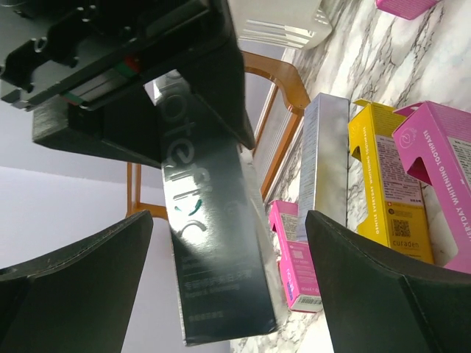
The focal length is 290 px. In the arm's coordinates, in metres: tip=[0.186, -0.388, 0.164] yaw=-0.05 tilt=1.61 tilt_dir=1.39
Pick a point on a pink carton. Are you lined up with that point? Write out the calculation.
Pink carton: at (296, 268)
Spot straight below the gripper: (225, 216)
Gap right in the image ~ -0.153 m (measured parallel to the ground, though from here the point appears right of the landing spot)
Gap up in the image ~ 0.075 m (measured parallel to the ground, though from here the point appears below the landing spot)
Image right, in the arm's axes = (cos(yaw), sin(yaw)) = (cos(-0.05), sin(-0.05)) = (0.999, -0.050)
Image up, in the arm's axes = (-sin(yaw), cos(yaw)) = (0.050, 0.999)
Move = gap right * image right + gap up * image up = -0.153 * (0.999, -0.050) + 0.075 * (0.050, 0.999) = (-0.149, 0.083) m
Target = tip + move = (0.186, -0.388) + (-0.149, 0.083) = (0.037, -0.305) m
Distance to move = sqrt((-0.149)**2 + 0.083**2) = 0.171 m
Lined up (within 0.02 m)? 0.171 >= 0.02, so no
